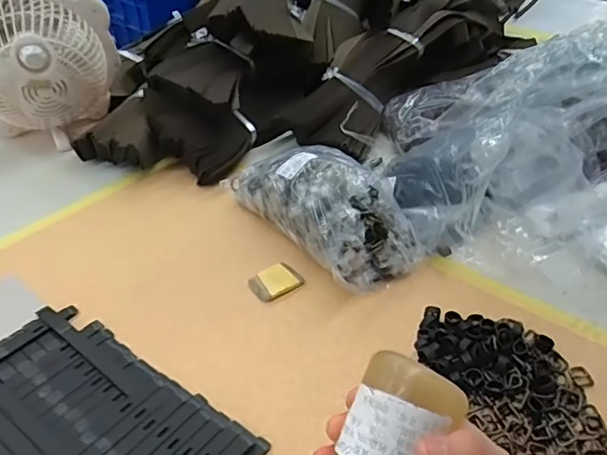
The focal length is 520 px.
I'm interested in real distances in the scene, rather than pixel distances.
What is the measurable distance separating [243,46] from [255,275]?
1.599ft

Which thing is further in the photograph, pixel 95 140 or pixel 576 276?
pixel 95 140

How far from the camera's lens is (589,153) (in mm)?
659

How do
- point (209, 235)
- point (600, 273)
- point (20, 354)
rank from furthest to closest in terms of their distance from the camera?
point (209, 235) → point (600, 273) → point (20, 354)

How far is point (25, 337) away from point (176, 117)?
0.408 m

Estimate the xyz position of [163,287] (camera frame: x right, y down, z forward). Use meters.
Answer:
(-0.172, 0.073, 0.653)

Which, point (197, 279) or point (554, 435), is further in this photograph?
point (197, 279)

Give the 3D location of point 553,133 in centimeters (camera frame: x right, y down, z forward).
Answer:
(33.0, -12.3, 66.6)

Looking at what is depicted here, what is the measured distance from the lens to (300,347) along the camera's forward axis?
0.565m

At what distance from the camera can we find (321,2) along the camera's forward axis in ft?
3.330

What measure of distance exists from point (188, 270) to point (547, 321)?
0.434m

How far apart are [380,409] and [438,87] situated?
763mm

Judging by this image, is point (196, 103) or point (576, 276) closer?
point (576, 276)

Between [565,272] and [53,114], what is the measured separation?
2.634 ft

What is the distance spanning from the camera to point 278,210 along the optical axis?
0.686 meters

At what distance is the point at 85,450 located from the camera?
0.470 m

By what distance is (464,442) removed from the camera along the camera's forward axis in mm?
297

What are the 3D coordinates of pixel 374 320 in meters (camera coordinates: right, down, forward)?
(0.081, 0.104, 0.586)

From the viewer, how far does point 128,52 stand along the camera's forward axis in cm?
114.8

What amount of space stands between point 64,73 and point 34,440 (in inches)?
22.60

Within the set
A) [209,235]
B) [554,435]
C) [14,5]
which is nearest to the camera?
[554,435]

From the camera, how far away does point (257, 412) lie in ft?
1.660

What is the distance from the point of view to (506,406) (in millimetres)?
492
